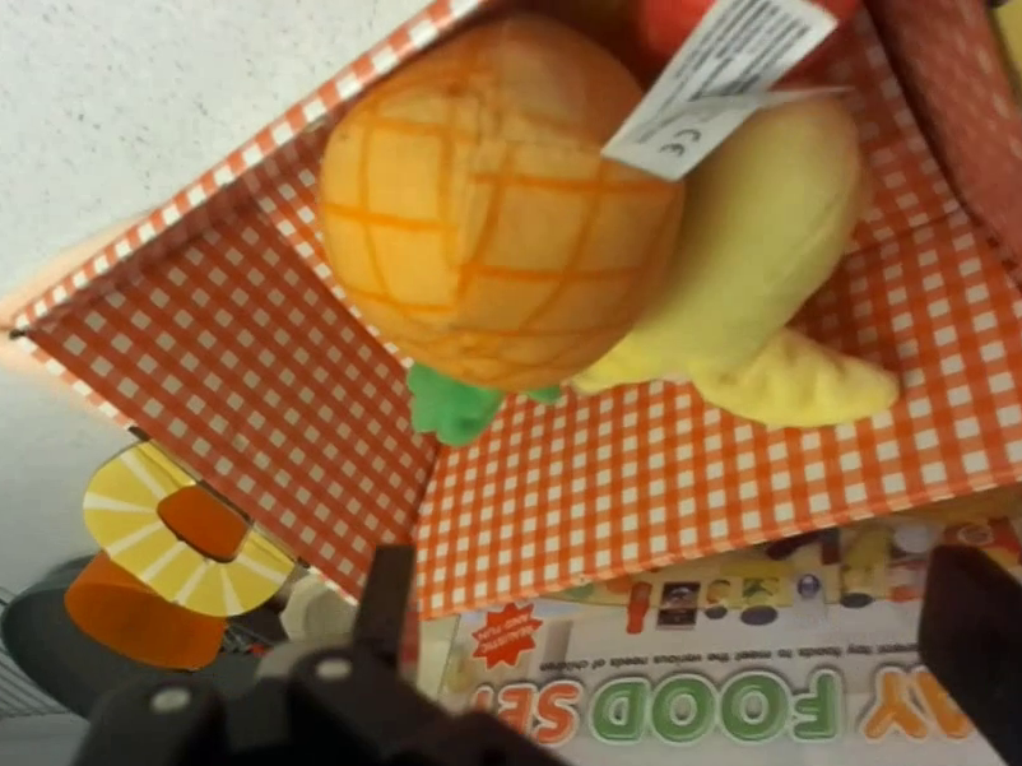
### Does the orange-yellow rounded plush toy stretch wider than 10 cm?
Nope.

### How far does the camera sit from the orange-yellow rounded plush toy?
The depth is 19.5 cm.

